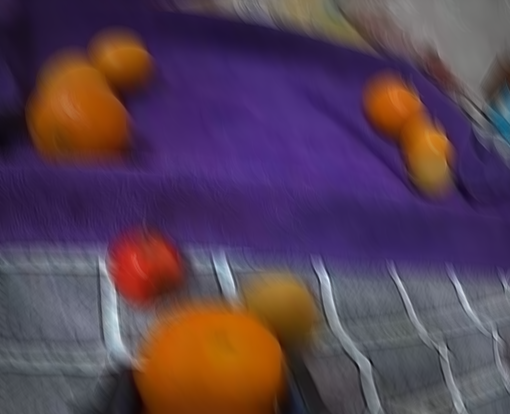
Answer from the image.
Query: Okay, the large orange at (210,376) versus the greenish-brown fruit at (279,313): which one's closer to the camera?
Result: large orange
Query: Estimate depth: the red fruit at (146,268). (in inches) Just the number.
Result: 5.1
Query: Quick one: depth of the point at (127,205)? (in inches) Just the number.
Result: 5.3
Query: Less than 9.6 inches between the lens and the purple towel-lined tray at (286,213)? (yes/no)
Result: yes
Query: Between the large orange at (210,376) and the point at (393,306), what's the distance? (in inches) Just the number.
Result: 4.2
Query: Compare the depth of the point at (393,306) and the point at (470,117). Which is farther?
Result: point at (470,117)
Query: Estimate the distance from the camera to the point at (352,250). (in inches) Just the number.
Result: 7.0
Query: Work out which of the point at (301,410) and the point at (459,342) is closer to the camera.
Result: point at (301,410)
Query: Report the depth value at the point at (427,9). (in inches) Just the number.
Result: 13.7
